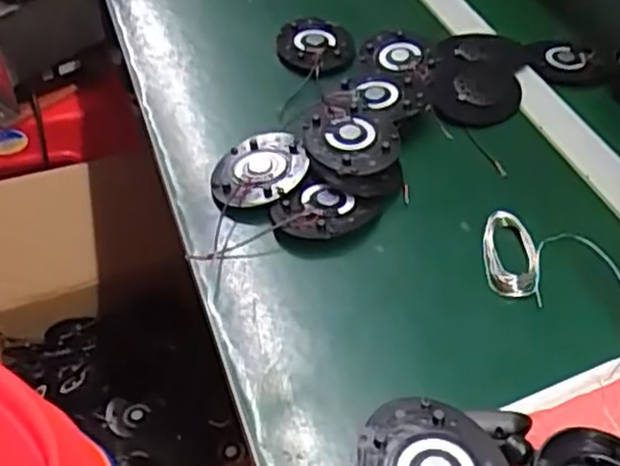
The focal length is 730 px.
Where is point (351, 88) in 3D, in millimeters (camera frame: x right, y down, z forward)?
(33, -114, 576)

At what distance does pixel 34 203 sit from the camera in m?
1.06

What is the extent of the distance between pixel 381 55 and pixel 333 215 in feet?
0.67

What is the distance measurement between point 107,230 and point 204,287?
61.3cm

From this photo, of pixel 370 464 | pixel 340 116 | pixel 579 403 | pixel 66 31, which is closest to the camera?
pixel 370 464

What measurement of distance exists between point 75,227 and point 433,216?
2.254ft

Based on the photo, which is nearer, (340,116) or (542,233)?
(542,233)

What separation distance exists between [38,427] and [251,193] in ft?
0.79

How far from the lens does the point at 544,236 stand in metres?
0.48

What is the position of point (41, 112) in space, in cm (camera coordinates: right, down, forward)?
(-37.0, -16.6, 103.8)

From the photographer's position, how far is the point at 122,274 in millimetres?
1040

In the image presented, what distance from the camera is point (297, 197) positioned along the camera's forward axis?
503 millimetres

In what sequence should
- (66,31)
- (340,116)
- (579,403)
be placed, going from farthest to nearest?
(66,31) > (340,116) > (579,403)

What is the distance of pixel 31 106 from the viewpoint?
1032 millimetres

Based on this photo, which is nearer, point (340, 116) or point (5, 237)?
point (340, 116)

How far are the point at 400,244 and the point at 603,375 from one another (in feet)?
0.51

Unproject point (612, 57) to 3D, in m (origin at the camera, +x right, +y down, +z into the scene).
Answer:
(0.272, -0.158, 0.640)

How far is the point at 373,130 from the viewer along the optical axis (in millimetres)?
536

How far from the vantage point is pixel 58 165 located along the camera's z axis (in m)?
1.05

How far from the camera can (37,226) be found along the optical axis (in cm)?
106.6

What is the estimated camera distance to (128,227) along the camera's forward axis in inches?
40.37

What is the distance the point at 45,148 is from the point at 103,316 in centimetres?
24.8

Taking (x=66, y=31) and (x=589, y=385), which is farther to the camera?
(x=66, y=31)
